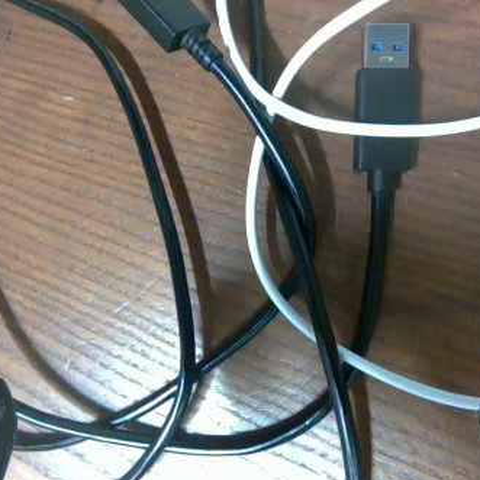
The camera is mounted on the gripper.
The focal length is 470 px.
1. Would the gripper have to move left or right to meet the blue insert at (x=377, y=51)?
Right
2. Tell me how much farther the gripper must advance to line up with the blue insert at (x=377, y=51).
7.0cm
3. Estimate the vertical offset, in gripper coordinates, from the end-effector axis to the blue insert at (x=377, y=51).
Up: 7.0cm
